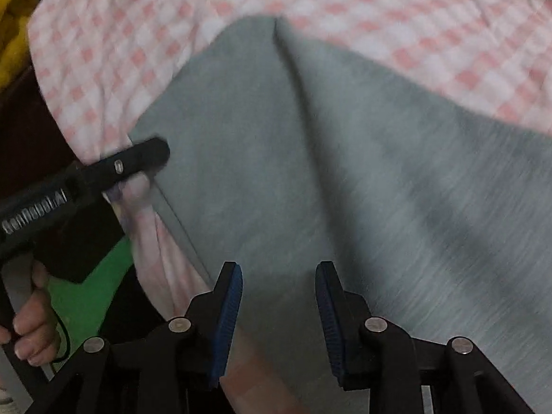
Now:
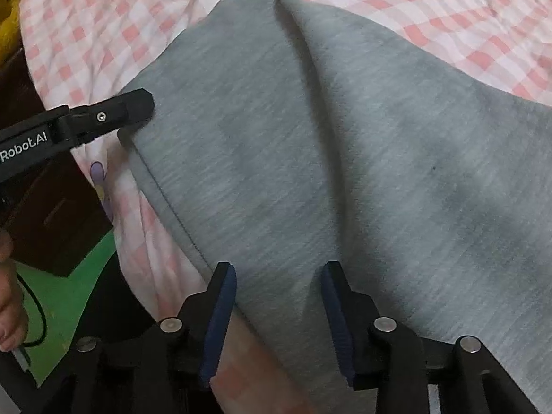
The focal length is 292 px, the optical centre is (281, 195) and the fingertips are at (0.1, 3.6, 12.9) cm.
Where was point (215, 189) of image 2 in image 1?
[218, 208]
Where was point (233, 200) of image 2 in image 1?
[232, 217]
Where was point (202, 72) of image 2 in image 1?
[206, 100]
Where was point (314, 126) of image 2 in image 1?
[306, 152]
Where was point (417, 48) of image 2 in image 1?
[402, 77]
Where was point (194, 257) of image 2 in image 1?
[200, 270]
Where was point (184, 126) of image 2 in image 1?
[191, 151]
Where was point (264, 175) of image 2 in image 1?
[260, 195]
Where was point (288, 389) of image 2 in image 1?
[287, 387]
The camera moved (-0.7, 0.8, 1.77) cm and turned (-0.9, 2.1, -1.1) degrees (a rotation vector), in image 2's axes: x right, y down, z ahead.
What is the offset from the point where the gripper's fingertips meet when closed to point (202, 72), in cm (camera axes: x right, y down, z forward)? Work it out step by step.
In image 1: (206, 100)
Lens distortion: too large to triangulate
Depth ≈ 15.9 cm
Right of the camera ≈ -4.7 cm
Down from the camera ≈ -7.4 cm
From the fingertips = (right, down, depth) − fingertips = (-4.7, -7.4, 15.9) − (0.1, 3.6, 12.9) = (-4.8, -11.0, 3.0) cm
Between the fingers? no
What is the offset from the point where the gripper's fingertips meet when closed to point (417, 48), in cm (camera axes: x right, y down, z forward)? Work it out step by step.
In image 1: (402, 77)
Lens distortion: too large to triangulate
Depth ≈ 12.4 cm
Right of the camera ≈ 7.0 cm
Down from the camera ≈ -7.6 cm
From the fingertips = (right, down, depth) − fingertips = (7.0, -7.6, 12.4) − (0.1, 3.6, 12.9) = (6.9, -11.2, -0.5) cm
Between the fingers? no
